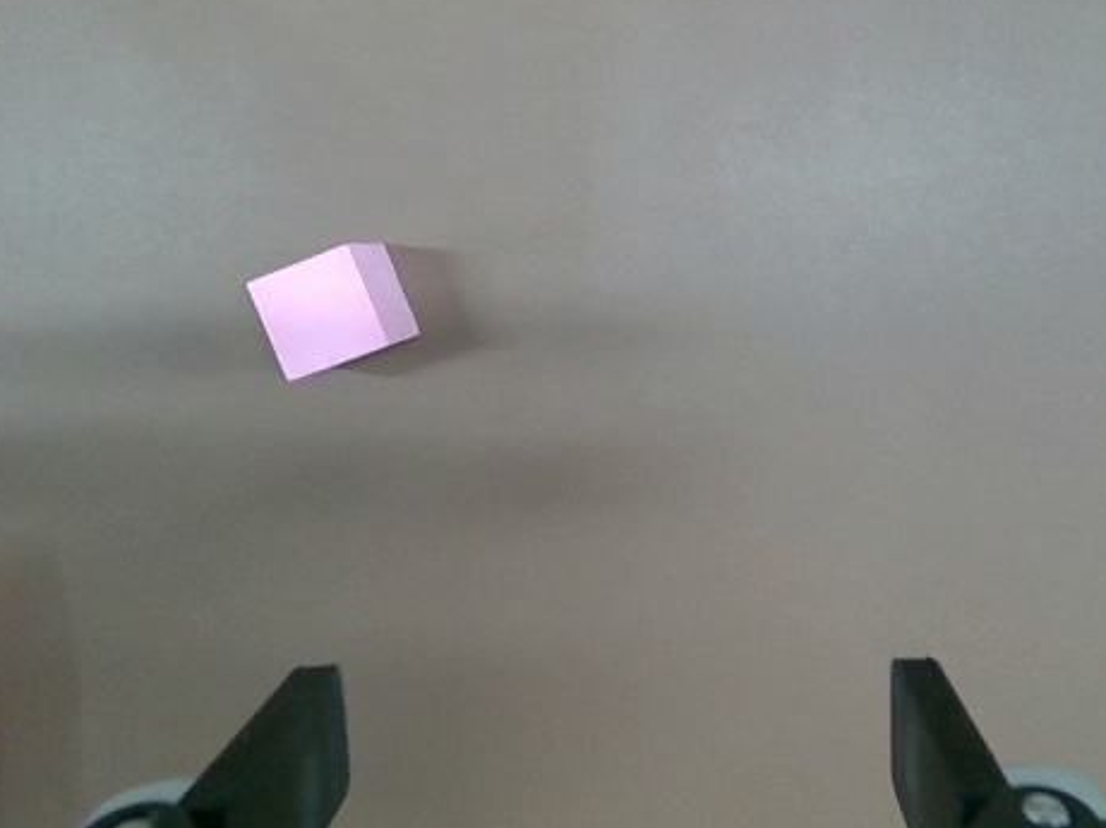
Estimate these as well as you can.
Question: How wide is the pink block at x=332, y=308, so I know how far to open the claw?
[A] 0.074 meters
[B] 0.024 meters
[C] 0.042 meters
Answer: [A] 0.074 meters

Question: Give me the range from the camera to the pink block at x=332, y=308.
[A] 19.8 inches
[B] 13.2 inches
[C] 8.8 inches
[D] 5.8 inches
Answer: [A] 19.8 inches

